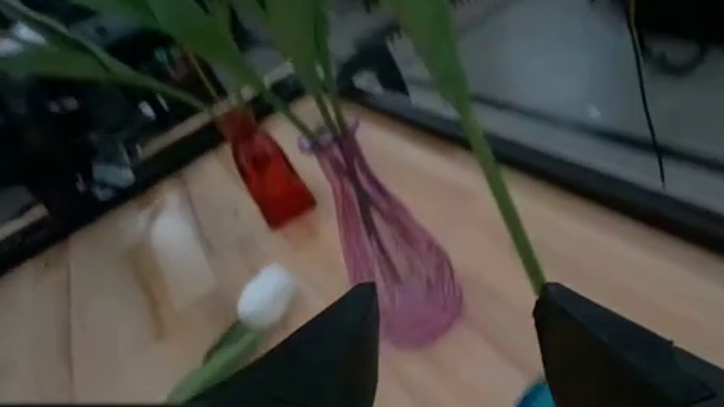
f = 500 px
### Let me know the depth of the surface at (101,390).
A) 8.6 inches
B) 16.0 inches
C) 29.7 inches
B)

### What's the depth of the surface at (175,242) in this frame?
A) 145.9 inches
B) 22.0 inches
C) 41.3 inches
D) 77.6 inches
B)

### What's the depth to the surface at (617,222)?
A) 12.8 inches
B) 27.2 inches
A)

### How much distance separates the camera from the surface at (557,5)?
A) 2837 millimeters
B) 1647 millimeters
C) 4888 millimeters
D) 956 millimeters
A)

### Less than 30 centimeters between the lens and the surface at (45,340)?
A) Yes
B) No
B)

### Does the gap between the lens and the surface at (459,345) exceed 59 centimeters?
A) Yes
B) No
B)

